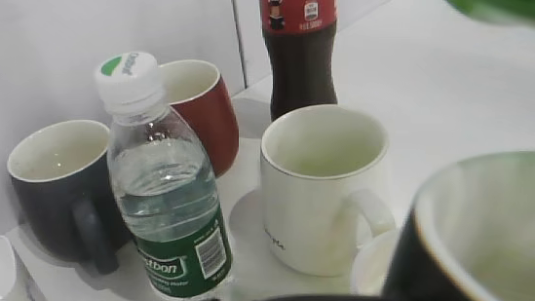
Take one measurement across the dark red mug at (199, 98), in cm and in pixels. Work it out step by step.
Real size ≈ 10.6 cm
Opposite edges: (182, 60), (230, 166)
Apparent size = √((230 - 182)² + (166 - 60)²) = 116 px
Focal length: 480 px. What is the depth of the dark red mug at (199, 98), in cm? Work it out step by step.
Depth = focal length · real size / apparent size = 480 · 10.6 / 116 = 43.9 cm
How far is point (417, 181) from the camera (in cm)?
39.2
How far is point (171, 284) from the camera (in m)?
0.305
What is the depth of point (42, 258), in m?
0.399
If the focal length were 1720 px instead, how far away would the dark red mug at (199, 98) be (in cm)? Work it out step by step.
Depth = focal length · real size / apparent size = 1720 · 10.6 / 116 = 157.2 cm
